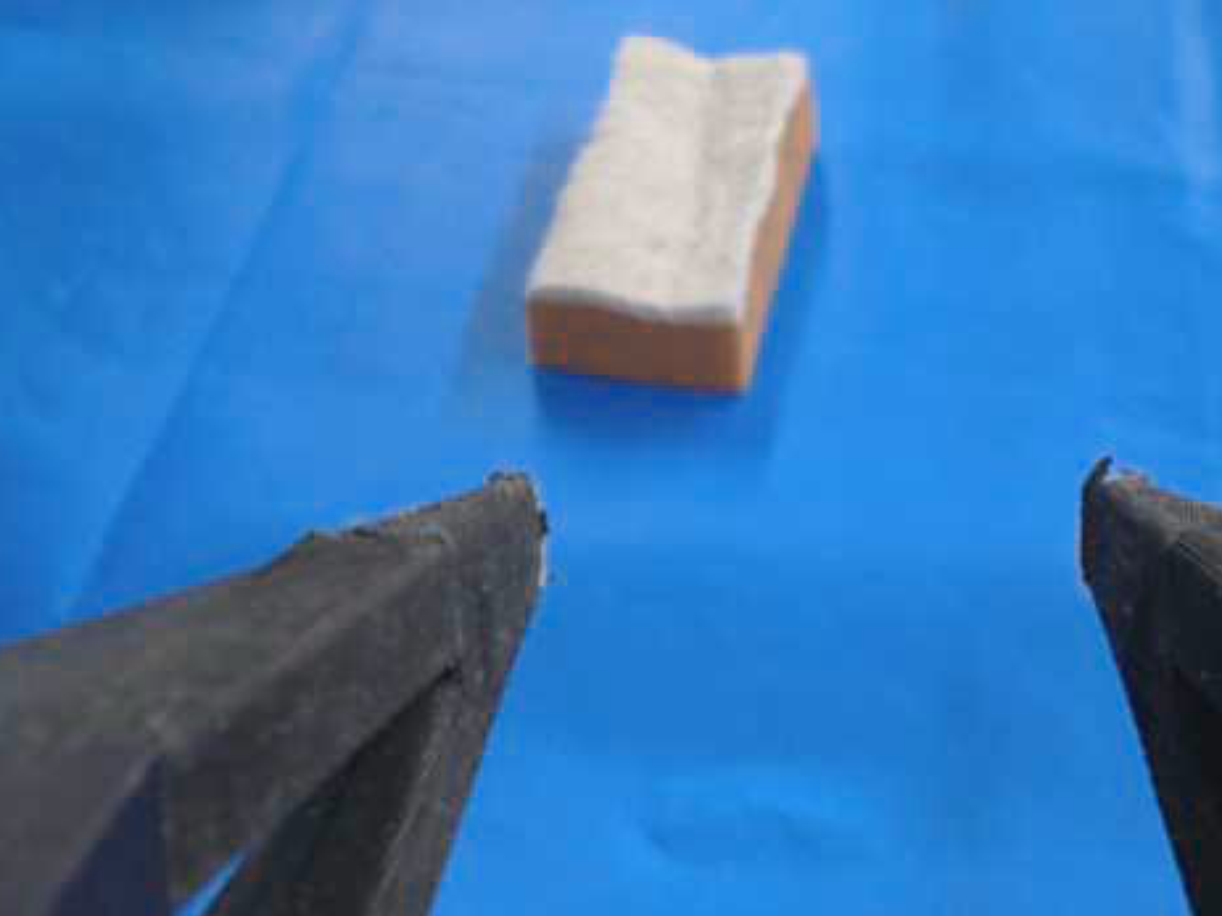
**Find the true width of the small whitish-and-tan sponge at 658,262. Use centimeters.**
About 6 cm.

